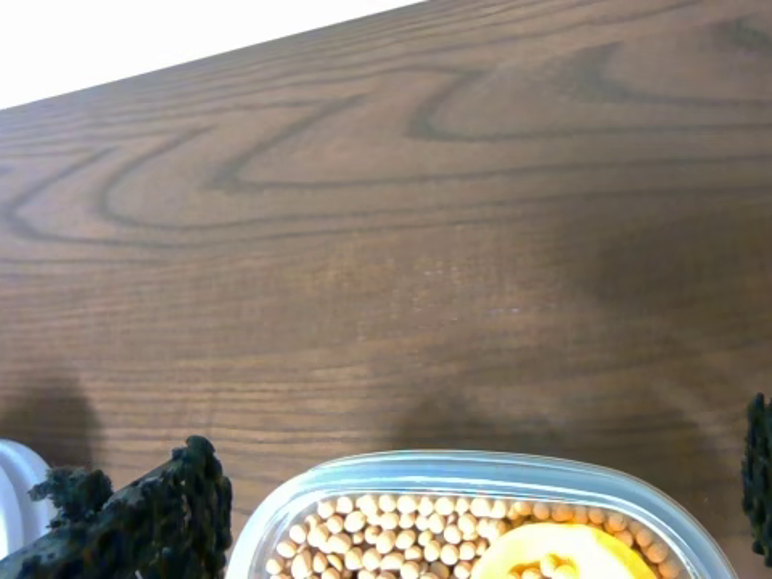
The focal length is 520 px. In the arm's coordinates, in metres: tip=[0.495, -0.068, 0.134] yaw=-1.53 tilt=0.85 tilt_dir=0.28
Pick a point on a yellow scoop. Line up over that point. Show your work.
Yellow scoop: pixel (539, 539)
Going straight down, the gripper lands at: (528, 486)
Offset right in the picture ≈ 0.000 m
Offset up in the picture ≈ -0.016 m
Picture right, in the arm's axes = (cos(yaw), sin(yaw)) = (cos(-1.53), sin(-1.53)) = (0.041, -0.999)
Picture up, in the arm's axes = (-sin(yaw), cos(yaw)) = (0.999, 0.041)
Move = offset right × picture right + offset up × picture up = 0.000 × (0.041, -0.999) + (-0.016) × (0.999, 0.041) = (-0.016, -0.001) m
New position = tip + move = (0.495, -0.068) + (-0.016, -0.001) = (0.479, -0.069) m
Distance to move = √((-0.016)² + (-0.001)²) = 0.016 m
Lined up to begin with (within 0.02 m)? 0.016 < 0.02, so yes
